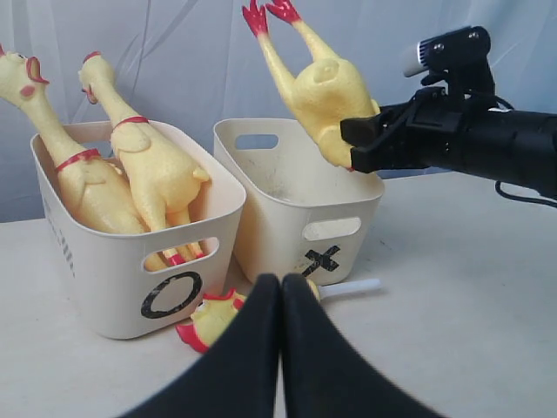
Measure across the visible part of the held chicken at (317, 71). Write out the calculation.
Actual span ≈ 7.2 cm
Opposite edges: (282, 97), (339, 55)
Span in pixels = √((339 - 282)² + (97 - 55)²) = 71 px
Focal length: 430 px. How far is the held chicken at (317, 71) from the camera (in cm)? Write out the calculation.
Distance = focal length × actual span / span in pixels = 430 × 7.2 / 71 = 43.6 cm
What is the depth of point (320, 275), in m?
0.546
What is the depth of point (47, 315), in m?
0.454
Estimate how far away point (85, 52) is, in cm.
64.3
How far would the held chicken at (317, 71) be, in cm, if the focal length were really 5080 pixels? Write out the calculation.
Distance = focal length × actual span / span in pixels = 5080 × 7.2 / 71 = 515.2 cm
